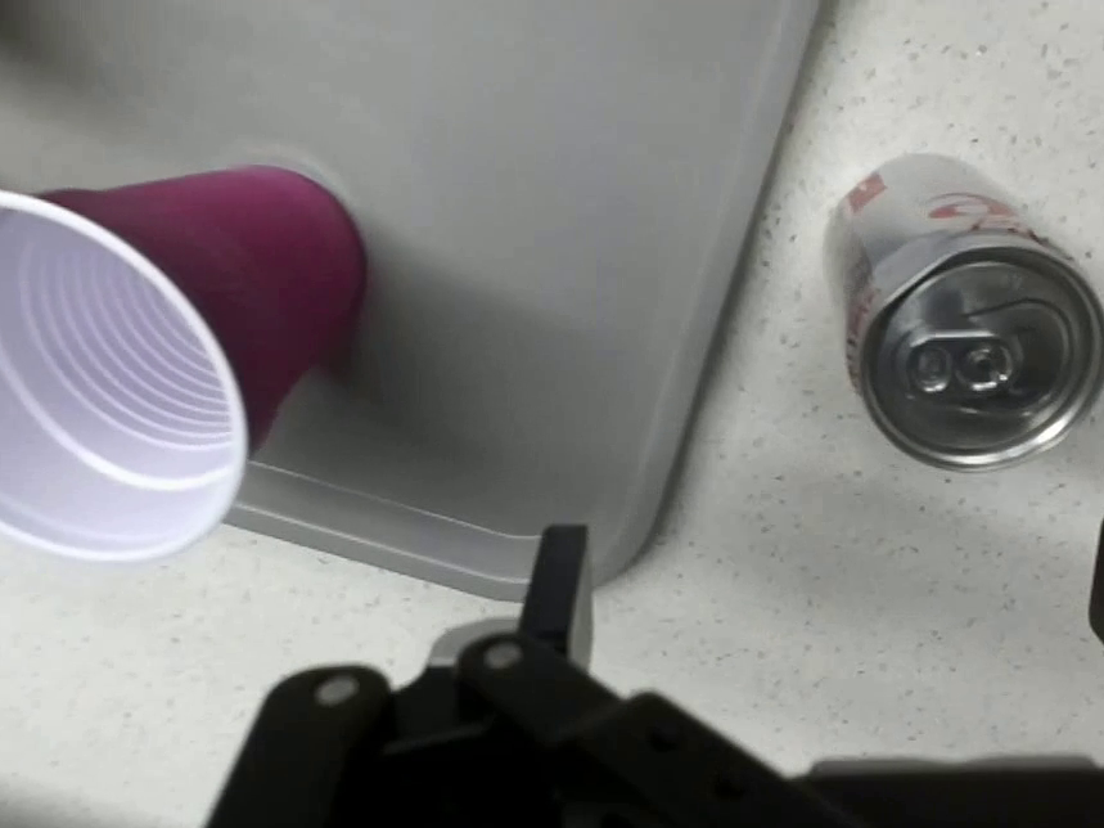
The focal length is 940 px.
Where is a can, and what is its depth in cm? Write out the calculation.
Pixel: (969, 300)
Edges: (866, 405), (1038, 233)
Apparent size = √((1038 - 866)² + (405 - 233)²) = 243 px
True size ≈ 4.9 cm
Depth = focal length × true size / apparent size = 940 × 4.9 / 243 = 19.0 cm
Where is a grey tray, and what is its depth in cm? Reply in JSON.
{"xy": [535, 133], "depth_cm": 29.4}
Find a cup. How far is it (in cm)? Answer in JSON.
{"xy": [89, 329], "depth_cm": 25.9}
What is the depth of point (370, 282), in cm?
32.1
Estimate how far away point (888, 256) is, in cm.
21.2
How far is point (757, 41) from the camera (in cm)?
27.5
